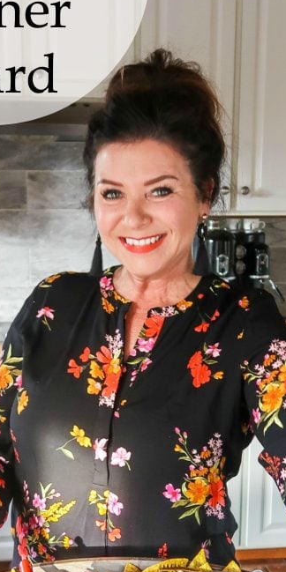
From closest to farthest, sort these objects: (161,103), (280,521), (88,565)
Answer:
1. (88,565)
2. (161,103)
3. (280,521)

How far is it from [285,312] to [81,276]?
2.14 m

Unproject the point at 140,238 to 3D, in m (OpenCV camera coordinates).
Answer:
(0.00, -0.07, 1.37)

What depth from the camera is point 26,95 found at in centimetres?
306

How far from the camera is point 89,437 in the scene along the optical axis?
137 cm

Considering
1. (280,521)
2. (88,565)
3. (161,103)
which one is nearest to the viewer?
(88,565)

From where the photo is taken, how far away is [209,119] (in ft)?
4.66

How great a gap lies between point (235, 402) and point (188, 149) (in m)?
0.41

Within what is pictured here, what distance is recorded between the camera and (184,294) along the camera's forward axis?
4.79 feet

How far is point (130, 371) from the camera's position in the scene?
140 cm

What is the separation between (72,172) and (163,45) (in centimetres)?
59

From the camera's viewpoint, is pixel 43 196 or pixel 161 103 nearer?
pixel 161 103

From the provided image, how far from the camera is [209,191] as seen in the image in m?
1.44

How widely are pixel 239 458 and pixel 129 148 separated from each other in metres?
0.55

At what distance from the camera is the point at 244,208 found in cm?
315

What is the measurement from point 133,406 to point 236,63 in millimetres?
2028

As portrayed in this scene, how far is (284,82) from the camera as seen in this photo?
3.15 metres

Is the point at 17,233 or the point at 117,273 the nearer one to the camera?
the point at 117,273

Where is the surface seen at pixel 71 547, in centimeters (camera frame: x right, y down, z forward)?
(-12, 43, 135)

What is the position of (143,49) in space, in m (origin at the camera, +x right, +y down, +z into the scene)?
(0.00, -0.81, 3.09)

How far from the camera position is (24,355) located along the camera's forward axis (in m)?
1.45

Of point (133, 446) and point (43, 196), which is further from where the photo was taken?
point (43, 196)

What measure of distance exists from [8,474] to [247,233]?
6.65 ft
